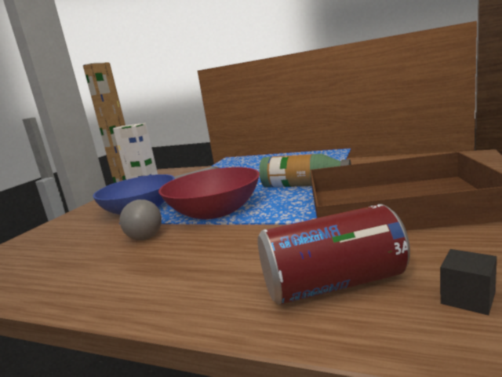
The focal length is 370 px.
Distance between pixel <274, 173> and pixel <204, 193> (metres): 0.12
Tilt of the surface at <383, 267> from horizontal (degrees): 77
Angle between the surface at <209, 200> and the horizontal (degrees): 68
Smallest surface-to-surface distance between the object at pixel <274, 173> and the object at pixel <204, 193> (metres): 0.03
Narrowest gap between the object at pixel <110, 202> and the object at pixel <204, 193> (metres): 0.01
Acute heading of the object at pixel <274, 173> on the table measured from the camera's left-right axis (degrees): 22
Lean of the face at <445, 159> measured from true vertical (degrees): 0
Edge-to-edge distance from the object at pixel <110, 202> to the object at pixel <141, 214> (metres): 0.05
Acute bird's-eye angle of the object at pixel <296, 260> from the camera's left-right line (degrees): 11
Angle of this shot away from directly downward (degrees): 73
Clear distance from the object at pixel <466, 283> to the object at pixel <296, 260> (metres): 0.03
